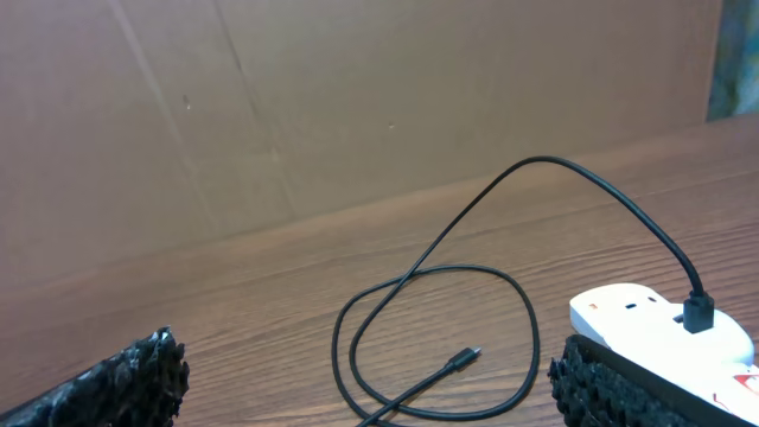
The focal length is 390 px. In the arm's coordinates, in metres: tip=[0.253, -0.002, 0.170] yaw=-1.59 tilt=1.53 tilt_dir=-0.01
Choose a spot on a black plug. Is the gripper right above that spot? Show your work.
Black plug: at (696, 311)
Going straight down, the gripper lands: below the picture
Error right in the picture ≈ 0.151 m
Error up in the picture ≈ 0.094 m
Picture right, in the arm's axes = (cos(yaw), sin(yaw)) = (cos(-1.59), sin(-1.59)) = (-0.019, -1.000)
Picture up, in the arm's axes = (-sin(yaw), cos(yaw)) = (1.000, -0.019)
Move = error right * picture right + error up * picture up = 0.151 * (-0.019, -1.000) + 0.094 * (1.000, -0.019) = (0.091, -0.153) m
Goal = tip + move = (0.253, -0.002) + (0.091, -0.153) = (0.344, -0.155) m
Length of the move = sqrt(0.091^2 + (-0.153)^2) = 0.178 m
Lined up (within 0.02 m)? 0.178 >= 0.02, so no
